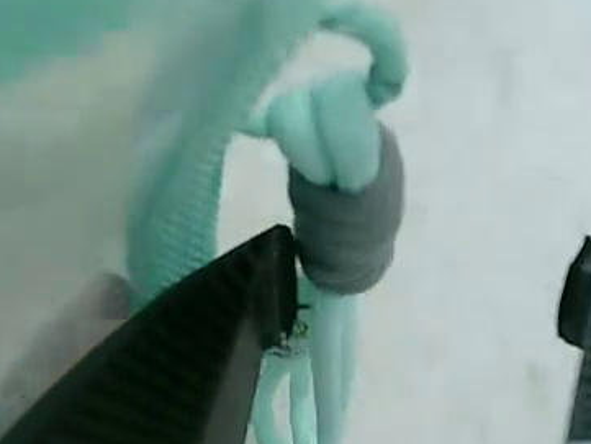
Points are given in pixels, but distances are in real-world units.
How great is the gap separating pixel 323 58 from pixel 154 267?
7.31 inches

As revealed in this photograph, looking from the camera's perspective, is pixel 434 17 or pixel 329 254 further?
pixel 434 17

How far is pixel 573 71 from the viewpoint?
0.294m

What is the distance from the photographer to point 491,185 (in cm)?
26.3

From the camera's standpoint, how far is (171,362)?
0.338 ft

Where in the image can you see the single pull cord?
(339, 177)

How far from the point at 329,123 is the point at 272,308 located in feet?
0.105

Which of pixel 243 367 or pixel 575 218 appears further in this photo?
pixel 575 218

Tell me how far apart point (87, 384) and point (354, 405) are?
13.7 cm

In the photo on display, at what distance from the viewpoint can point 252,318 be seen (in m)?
0.115

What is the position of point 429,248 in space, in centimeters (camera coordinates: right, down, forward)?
(4.6, 0.9, 25.0)

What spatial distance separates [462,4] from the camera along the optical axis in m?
0.316

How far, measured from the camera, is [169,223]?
143 millimetres

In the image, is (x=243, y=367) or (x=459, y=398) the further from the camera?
(x=459, y=398)

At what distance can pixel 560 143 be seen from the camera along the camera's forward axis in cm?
27.4

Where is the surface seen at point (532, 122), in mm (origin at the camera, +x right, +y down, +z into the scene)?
(92, -39, 280)

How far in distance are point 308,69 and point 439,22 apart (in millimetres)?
61

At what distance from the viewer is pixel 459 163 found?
0.269 meters
